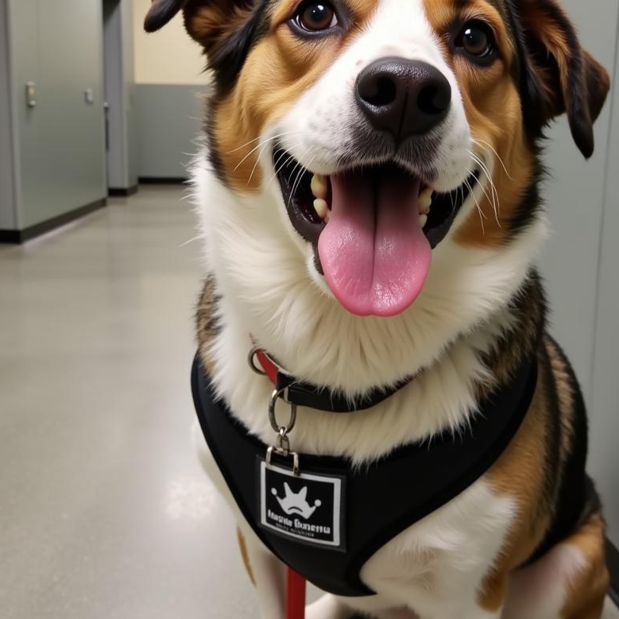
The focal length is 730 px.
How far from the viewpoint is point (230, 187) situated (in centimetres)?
108

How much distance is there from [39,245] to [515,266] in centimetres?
525

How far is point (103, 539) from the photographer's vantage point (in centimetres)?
178

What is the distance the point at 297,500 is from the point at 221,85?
25.8 inches

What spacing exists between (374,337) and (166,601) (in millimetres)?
898

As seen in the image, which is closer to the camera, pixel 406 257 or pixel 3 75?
pixel 406 257

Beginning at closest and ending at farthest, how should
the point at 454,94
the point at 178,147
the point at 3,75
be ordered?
the point at 454,94 < the point at 3,75 < the point at 178,147

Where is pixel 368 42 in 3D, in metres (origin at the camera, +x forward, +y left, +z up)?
(0.94, -0.08, 0.35)

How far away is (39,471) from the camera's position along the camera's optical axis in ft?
6.84

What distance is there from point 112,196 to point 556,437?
9.14 meters

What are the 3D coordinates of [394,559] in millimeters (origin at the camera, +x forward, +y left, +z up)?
(1038, -117, -346)

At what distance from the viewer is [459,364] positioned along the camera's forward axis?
1.06m

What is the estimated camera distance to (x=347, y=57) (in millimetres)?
938

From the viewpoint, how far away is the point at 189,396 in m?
2.65

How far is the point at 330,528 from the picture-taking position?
1.05 m

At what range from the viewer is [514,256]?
107 cm

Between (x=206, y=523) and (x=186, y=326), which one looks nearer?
(x=206, y=523)

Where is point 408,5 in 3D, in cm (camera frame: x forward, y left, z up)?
(103, -14, 43)

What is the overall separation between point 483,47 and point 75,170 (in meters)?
6.80

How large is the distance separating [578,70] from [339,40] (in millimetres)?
388

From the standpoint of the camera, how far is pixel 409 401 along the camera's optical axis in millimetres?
1042

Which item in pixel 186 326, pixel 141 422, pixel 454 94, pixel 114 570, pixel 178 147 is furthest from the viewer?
pixel 178 147

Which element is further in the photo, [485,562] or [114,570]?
[114,570]
